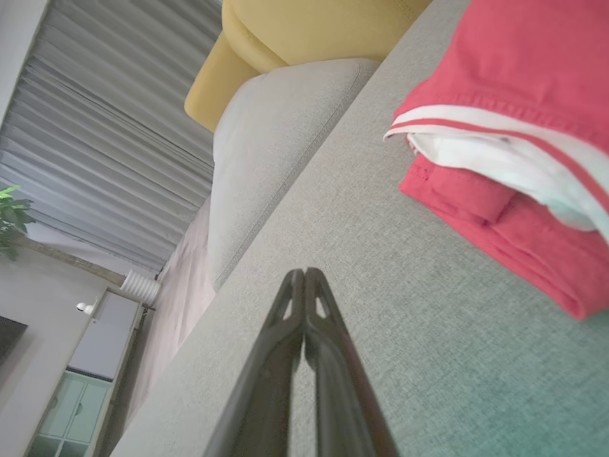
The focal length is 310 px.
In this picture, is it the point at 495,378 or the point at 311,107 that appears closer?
the point at 495,378

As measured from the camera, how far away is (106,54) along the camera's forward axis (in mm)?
3063

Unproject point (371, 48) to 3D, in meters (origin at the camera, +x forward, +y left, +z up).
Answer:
(0.609, -0.125, 0.335)

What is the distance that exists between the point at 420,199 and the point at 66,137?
13.363ft

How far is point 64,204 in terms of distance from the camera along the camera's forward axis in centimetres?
347.2

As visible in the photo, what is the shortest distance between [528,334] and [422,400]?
5.1cm

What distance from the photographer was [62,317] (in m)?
2.618

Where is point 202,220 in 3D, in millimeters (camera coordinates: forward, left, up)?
(3273, 1065, 83)

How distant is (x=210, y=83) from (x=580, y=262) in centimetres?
290.0

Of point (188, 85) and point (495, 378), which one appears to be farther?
point (188, 85)

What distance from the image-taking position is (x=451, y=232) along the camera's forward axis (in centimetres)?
16.1

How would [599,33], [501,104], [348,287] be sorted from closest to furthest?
[599,33]
[501,104]
[348,287]

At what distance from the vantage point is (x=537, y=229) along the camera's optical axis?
12.3 centimetres

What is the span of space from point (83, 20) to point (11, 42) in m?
0.649

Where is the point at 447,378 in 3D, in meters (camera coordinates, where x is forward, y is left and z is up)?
(0.127, -0.060, -0.063)

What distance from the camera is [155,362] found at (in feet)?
6.849

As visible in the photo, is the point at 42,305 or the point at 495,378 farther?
the point at 42,305

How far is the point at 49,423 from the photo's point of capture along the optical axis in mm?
1692

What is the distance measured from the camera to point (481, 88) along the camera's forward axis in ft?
0.456

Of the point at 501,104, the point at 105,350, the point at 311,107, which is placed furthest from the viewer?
the point at 105,350

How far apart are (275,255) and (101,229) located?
13.553 feet

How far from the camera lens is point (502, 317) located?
0.405ft

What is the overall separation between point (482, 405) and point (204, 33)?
3825 mm
